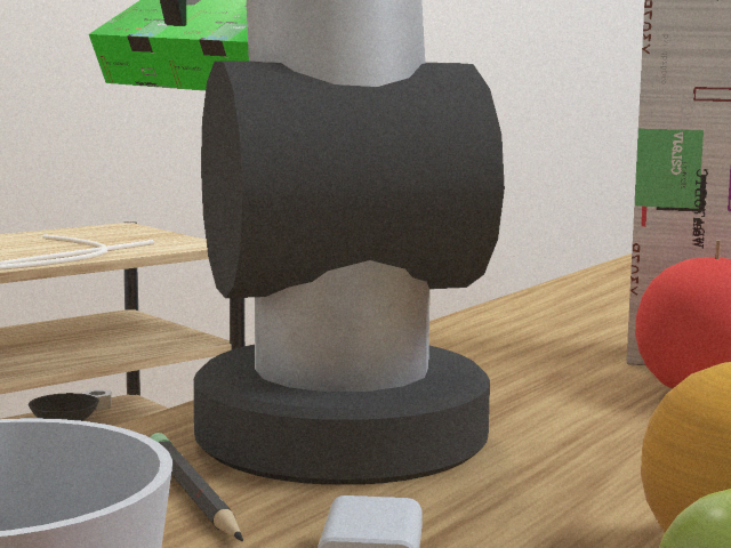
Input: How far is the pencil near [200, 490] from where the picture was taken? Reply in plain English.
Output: The camera is 52.1 cm from the pencil near [200, 490].
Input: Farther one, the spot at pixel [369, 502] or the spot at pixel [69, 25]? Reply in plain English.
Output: The spot at pixel [69, 25] is more distant.
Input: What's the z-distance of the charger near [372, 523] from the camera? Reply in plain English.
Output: Its depth is about 46.1 cm.
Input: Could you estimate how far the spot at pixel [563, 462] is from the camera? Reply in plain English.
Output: It's roughly 58.8 cm from the lens.
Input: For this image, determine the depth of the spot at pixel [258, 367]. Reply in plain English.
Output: It's roughly 60.4 cm from the lens.
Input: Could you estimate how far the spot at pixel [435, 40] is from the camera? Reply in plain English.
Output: Roughly 278.6 cm.
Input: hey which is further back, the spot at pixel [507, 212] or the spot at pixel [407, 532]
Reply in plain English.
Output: The spot at pixel [507, 212], it's more distant.
